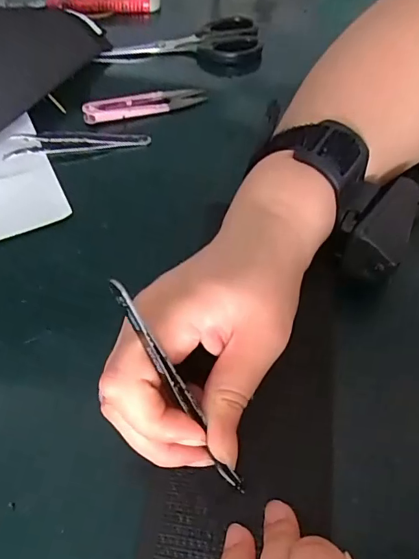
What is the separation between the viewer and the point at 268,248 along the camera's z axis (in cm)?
21.6

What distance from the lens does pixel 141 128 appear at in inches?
15.57

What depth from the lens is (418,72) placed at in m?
0.317

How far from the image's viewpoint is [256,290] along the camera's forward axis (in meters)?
0.199

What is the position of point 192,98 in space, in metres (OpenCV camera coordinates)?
(-0.017, -0.140, 0.420)

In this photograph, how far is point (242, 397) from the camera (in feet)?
0.628

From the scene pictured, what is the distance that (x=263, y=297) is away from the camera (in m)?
0.200

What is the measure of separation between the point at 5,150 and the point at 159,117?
0.126 metres

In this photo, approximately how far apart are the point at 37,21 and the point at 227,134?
0.204 metres

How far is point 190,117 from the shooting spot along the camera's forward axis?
408 mm

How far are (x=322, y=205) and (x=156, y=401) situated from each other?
0.448 ft

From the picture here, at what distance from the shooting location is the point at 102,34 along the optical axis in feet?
1.544

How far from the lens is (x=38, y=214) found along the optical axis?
32.6 cm

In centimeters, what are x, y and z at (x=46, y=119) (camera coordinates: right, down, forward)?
(-14.1, -12.4, 40.8)

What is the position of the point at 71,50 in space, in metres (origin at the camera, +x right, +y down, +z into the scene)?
(-0.127, -0.191, 0.448)

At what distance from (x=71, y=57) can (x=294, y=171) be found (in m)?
0.291

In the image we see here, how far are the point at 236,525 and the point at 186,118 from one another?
32.7 centimetres
